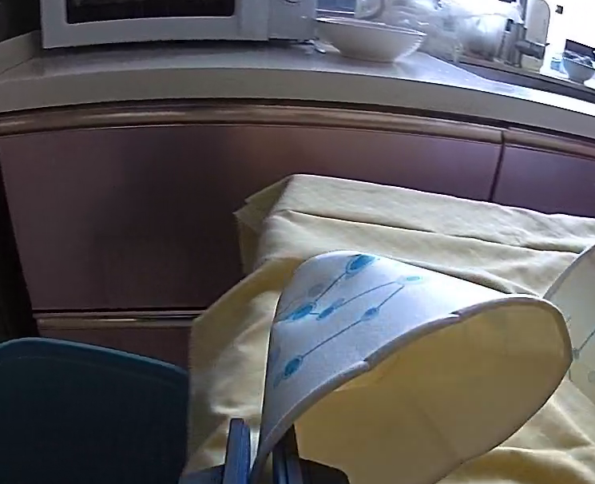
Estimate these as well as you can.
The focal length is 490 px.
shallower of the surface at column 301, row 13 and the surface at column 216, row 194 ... the surface at column 216, row 194
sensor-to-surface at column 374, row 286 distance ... 5.0 inches
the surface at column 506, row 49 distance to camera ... 44.2 inches
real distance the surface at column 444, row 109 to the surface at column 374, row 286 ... 23.4 inches
